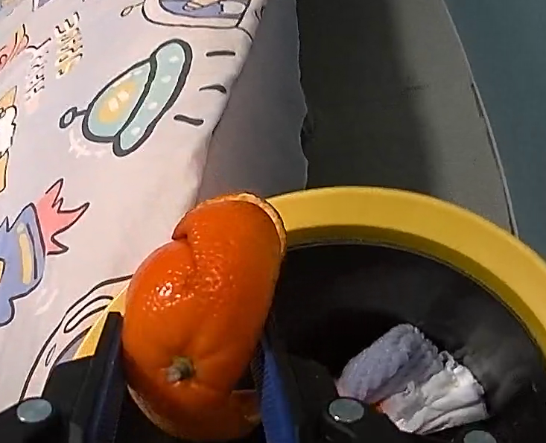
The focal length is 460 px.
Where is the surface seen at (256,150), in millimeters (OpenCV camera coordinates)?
(-15, -69, 444)

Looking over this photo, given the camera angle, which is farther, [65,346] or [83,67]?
[83,67]

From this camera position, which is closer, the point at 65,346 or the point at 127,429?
the point at 127,429

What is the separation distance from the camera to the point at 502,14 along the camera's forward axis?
0.534 meters

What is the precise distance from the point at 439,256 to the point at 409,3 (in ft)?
3.626

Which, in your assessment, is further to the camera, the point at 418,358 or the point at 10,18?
the point at 10,18

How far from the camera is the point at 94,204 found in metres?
0.395

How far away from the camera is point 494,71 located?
684 millimetres

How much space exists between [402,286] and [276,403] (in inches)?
6.89

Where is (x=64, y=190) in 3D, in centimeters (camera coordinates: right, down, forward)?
(-20.8, -3.0, 42.5)

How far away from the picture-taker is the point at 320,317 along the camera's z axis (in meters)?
0.285

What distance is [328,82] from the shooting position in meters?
1.042

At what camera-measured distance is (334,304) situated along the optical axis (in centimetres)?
27.6

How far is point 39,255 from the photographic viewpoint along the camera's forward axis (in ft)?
1.290

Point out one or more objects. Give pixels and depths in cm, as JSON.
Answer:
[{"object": "narrow grey floor strip", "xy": [399, 72], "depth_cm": 97.8}, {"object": "orange peel", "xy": [202, 312], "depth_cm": 9.9}]

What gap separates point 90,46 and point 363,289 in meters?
0.520

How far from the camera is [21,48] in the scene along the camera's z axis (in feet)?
2.347

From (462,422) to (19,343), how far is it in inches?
14.01
